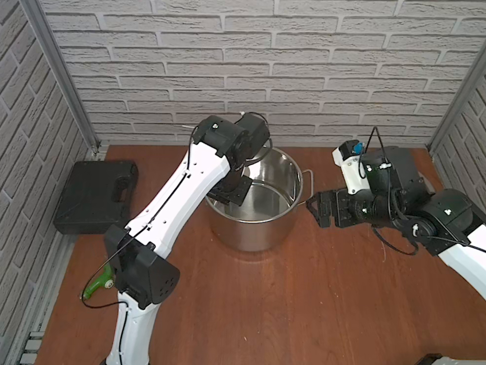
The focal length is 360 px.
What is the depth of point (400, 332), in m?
0.852
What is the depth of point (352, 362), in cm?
80.6
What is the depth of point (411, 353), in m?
0.820
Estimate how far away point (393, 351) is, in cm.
82.2
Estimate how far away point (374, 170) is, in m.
0.518
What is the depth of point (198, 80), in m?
1.073
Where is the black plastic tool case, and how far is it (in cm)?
(96, 199), 101.2 cm
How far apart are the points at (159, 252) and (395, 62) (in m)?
0.881
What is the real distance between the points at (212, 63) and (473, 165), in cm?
82.9
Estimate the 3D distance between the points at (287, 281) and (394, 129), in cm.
66.0
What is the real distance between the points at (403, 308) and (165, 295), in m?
0.624
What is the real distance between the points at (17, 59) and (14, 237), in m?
0.425
